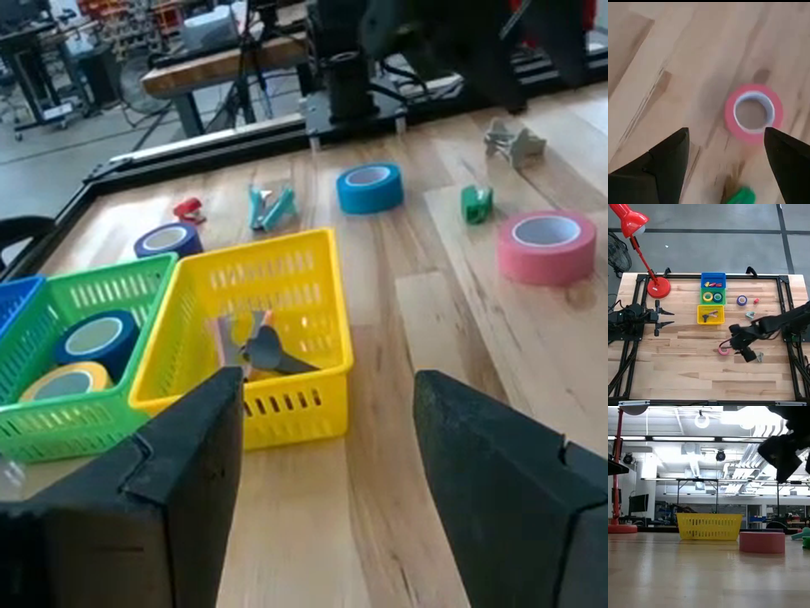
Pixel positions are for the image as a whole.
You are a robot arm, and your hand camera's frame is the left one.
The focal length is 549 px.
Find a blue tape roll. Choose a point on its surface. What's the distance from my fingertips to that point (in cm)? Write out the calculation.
Where the fingertips would meet: at (334, 404), depth ≈ 11.0 cm
Blue tape roll: at (369, 188), depth ≈ 50.8 cm
Forward = object depth - fingertip depth = 50.8 - 11.0 = 39.8 cm
Right of the fingertips ≈ 7.0 cm
Down from the fingertips ≈ -13.0 cm
Straight-line distance = √(forward² + right² + down²) = √(39.8² + 7.0² + (-13.0)²) = 42.5 cm
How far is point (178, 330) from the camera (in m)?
0.351
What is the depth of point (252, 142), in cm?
74.3
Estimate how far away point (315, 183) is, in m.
0.614
